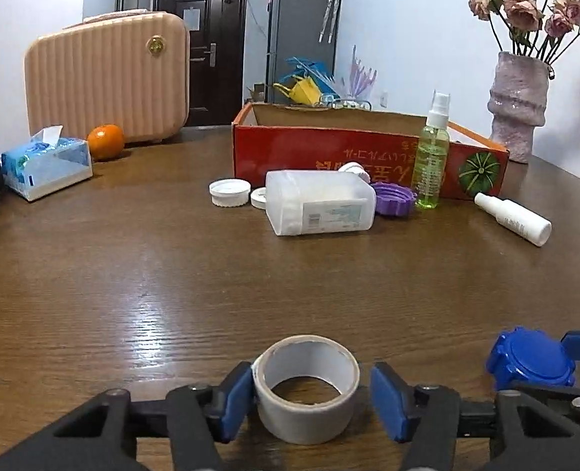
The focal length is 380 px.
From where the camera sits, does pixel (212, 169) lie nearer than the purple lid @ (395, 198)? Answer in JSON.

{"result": false}

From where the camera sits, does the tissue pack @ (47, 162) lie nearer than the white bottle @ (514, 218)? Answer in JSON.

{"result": false}

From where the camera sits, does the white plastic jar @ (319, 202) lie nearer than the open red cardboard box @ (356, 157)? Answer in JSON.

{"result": true}

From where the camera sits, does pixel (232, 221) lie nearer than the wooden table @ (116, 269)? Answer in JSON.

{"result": false}

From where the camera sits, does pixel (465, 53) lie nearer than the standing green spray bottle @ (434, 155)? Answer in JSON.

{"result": false}

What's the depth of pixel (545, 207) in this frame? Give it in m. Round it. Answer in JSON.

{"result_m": 0.45}

